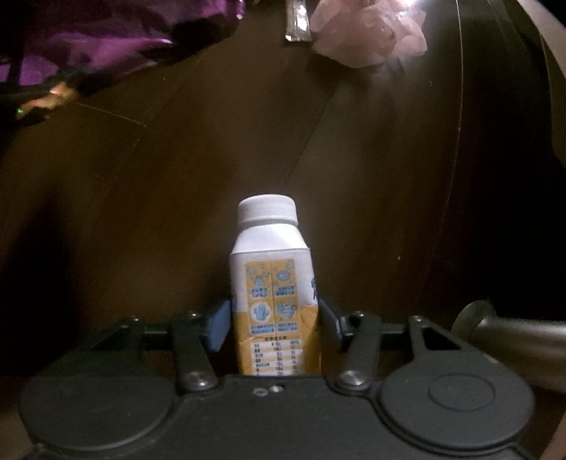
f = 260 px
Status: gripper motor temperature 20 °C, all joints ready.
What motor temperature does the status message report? The status message reports a gripper motor temperature of 20 °C.
Depth reading at the dark wooden floor at (149, 198)? Answer in cm. Answer in a sentence. The dark wooden floor at (149, 198) sits about 20.0 cm away.
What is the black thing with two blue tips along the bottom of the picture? A robot gripper
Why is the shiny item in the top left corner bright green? It isn't green; the shiny item in the top left corner is purple.
how much further is pixel (255, 116) than the small white-capped yellow drink bottle at (274, 283) from the cam
Answer in cm. Tell me briefly. About 9.4 cm further away.
How far apart, point to point, are the small white-capped yellow drink bottle at (274, 283) and the dark wooden floor at (149, 198)? Answer in cm. Answer in a sentence. I'd say 14.3 cm.
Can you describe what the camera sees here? A white-capped bottle with a yellow and white printed label is between the two blue-tipped fingers of a black gripper, above a dark wood-look surface. Near the top edge are a shiny purple item and a crumpled, translucent pinkish piece that looks like plastic. A metallic cylindrical part shows at the lower right.
How far is it from pixel (480, 98) over to pixel (408, 187)? Answer in cm. Tell me briefly. About 22.0 cm apart.
